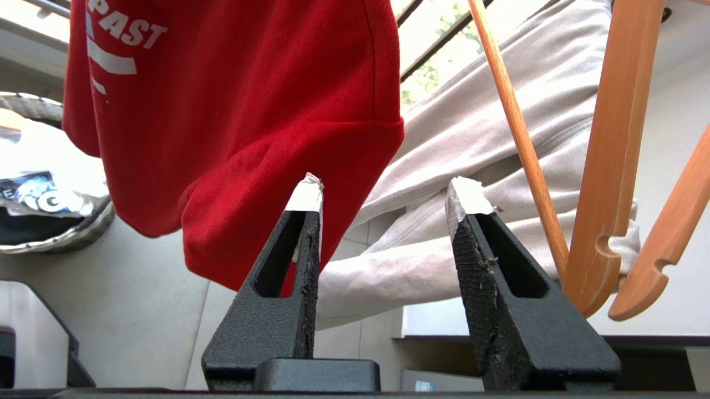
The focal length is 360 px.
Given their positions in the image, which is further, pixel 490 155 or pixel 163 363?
pixel 163 363

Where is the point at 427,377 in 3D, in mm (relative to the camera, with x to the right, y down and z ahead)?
(230, 565, 1141)

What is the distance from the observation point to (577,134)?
36.6cm

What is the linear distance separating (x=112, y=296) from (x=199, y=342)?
0.889 feet

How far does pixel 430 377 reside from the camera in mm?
1136

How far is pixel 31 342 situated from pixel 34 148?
0.400 metres

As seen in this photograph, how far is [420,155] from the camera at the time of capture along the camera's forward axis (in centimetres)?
53.8

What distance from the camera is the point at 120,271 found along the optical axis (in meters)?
1.008

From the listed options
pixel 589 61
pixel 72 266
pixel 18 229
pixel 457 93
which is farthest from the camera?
pixel 72 266

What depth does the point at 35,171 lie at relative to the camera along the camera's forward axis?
72.0 cm

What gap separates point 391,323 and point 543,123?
3.520 feet

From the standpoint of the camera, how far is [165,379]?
0.986 metres

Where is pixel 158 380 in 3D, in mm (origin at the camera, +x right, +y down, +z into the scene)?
(-544, 494, 973)

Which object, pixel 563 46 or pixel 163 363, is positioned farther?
pixel 163 363

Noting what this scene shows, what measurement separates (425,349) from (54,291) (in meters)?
1.169

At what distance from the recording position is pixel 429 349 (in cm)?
132.2

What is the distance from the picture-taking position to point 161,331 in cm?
101.5
